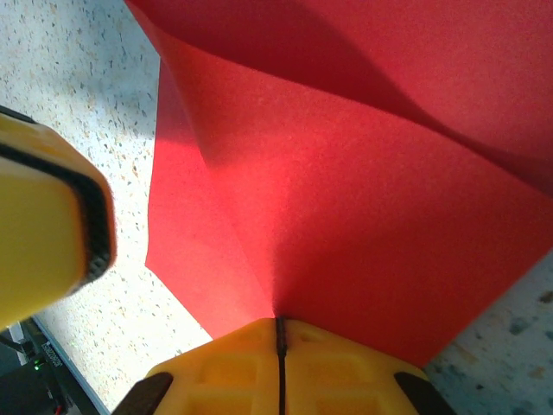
farther from camera (the point at (338, 27) vs the point at (244, 235)) ... point at (244, 235)
farther from camera (the point at (305, 338) vs the point at (200, 255)) ... point at (200, 255)
sensor-to-point at (305, 266) distance (centimeters) ... 7.9
which nearer the point at (47, 360) or the point at (244, 320) ... point at (244, 320)
the point at (305, 338)–the point at (244, 320) distance (centimeters) ... 3.2
